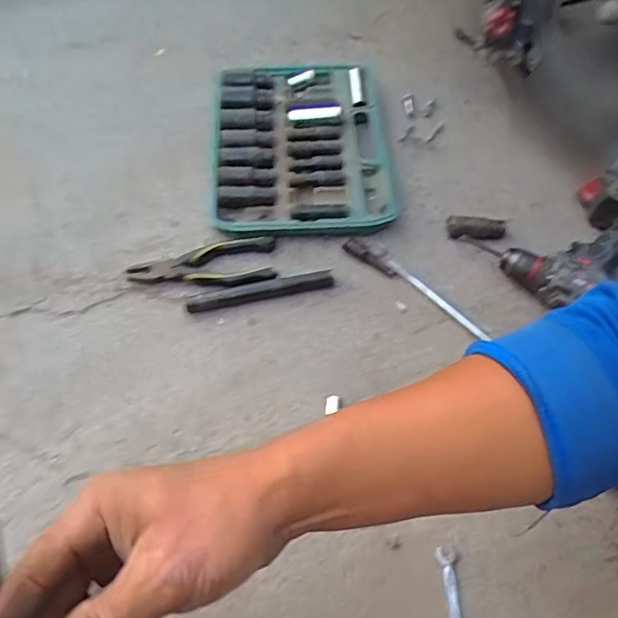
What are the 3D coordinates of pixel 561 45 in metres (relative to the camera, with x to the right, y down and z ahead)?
(0.341, -0.357, 0.684)

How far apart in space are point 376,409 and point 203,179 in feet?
1.791

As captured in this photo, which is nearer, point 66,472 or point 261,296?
point 66,472

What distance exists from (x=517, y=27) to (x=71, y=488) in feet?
2.548

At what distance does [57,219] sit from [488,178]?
61.2 centimetres

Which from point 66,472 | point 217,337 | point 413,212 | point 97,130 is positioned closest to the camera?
point 66,472

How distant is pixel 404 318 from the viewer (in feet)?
2.081

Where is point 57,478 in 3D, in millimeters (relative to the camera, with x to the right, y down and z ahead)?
(-265, 179, 534)

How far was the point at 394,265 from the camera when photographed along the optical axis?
2.182 feet

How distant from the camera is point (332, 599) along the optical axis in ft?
1.596

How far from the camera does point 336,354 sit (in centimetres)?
61.2

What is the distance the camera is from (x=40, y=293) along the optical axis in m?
0.645

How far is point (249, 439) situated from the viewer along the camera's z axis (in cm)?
56.2

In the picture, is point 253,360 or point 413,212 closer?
point 253,360

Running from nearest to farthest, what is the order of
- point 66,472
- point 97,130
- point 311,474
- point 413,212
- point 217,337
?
1. point 311,474
2. point 66,472
3. point 217,337
4. point 413,212
5. point 97,130

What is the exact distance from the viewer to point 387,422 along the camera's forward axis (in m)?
0.270

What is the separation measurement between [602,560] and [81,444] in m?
0.554

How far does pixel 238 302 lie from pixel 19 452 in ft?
0.952

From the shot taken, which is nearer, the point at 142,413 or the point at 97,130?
the point at 142,413

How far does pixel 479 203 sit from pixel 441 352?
0.771 feet

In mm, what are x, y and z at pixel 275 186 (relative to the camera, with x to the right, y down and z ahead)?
(-47, -170, 704)

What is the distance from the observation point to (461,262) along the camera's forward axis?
67.1cm

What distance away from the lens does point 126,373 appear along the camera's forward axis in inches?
23.82
